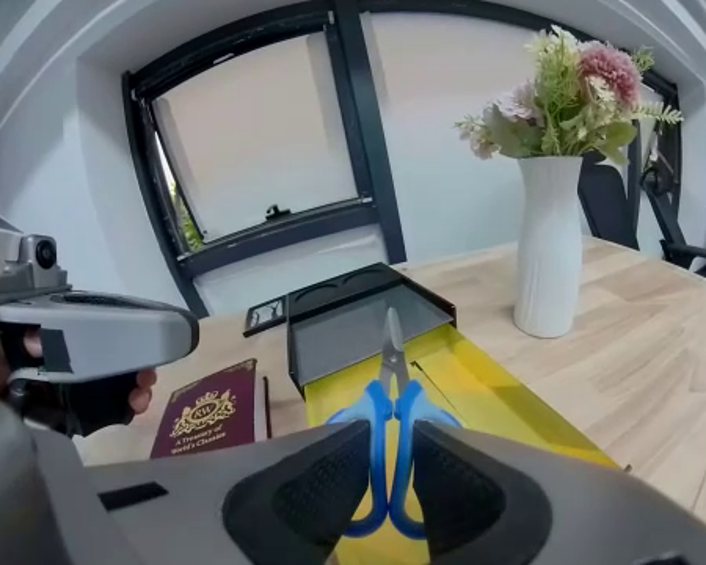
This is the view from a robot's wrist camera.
**please estimate depth for the surface at <501, 382>**
7.8 in

**Work out which of the surface at <254, 451> and the surface at <433, 140> is closer to the camera.**
the surface at <254, 451>

**Could you estimate how far the surface at <553, 124> is from the camera?**
6.4 in

**what's the real distance the surface at <422, 250> to the surface at <433, 140>**
18.6 in

